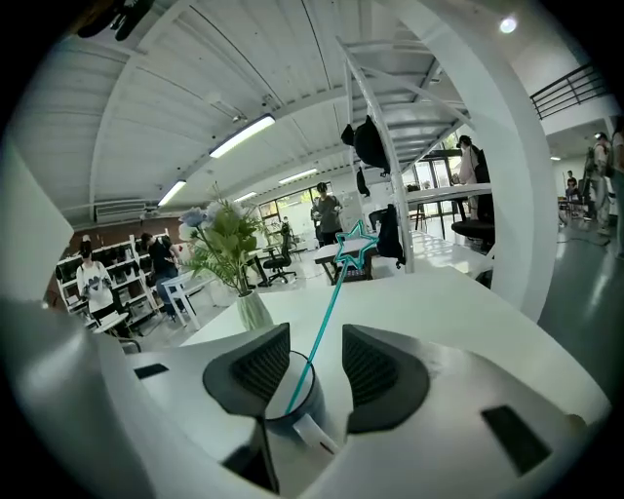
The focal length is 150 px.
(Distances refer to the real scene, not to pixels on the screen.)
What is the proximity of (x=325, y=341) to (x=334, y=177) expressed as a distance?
5277 mm

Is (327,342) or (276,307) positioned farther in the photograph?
(276,307)

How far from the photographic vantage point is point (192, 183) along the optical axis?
3253 millimetres

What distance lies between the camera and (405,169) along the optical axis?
1.682 metres

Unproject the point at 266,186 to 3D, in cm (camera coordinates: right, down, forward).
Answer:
(-155.1, -203.7, 442.0)

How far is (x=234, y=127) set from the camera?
1.963 metres

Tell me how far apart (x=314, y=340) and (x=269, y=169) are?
4933mm

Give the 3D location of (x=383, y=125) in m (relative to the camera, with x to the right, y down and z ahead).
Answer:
(0.284, -0.515, 0.470)

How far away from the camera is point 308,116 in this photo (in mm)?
2258

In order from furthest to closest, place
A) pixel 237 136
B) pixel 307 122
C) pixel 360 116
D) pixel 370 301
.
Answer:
pixel 307 122 > pixel 237 136 > pixel 360 116 > pixel 370 301

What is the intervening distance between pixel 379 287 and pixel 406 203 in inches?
13.86

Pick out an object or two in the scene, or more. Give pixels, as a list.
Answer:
- star stick (330,306)

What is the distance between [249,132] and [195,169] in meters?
1.829

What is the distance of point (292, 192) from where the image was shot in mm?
4476

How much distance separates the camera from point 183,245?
3.903 meters

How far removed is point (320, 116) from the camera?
231.9cm

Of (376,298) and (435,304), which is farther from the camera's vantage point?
(376,298)

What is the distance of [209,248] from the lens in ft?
0.765
